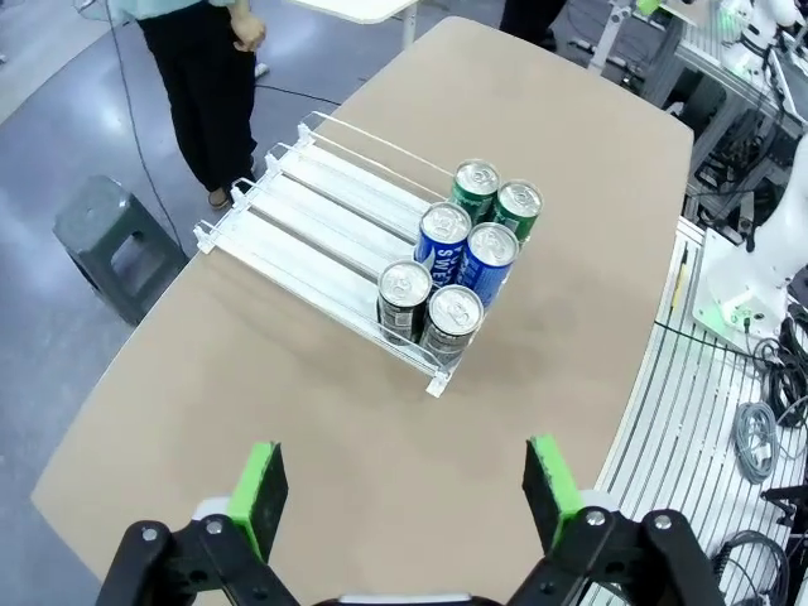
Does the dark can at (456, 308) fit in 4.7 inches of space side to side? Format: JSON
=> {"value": true}
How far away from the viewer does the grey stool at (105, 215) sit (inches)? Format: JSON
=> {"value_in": 45.1}
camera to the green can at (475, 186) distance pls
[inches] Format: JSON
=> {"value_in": 19.0}
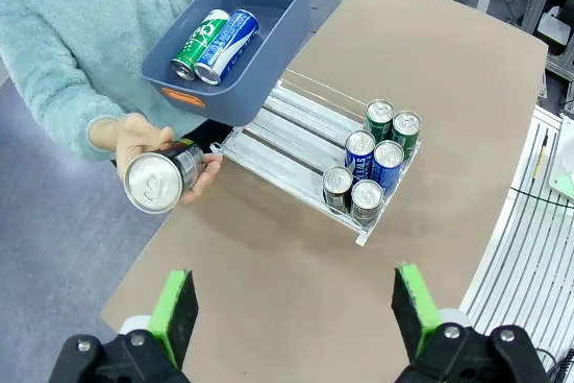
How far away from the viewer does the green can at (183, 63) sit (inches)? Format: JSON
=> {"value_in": 23.4}
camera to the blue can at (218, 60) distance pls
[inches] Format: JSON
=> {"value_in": 23.2}
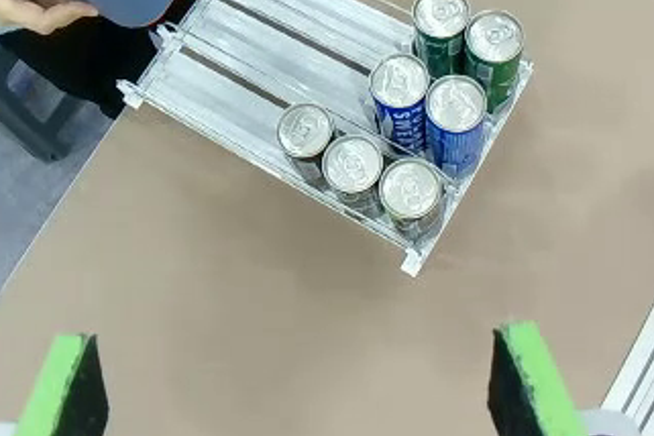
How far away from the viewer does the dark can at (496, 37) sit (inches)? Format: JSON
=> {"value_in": 24.4}
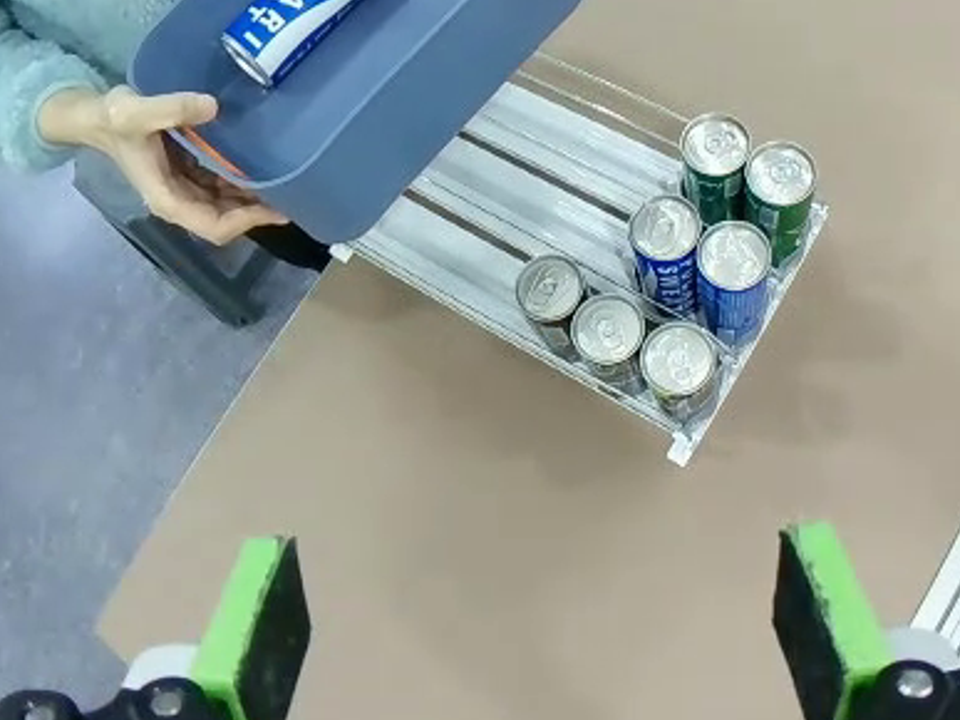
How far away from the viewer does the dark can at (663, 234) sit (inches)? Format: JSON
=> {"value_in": 24.3}
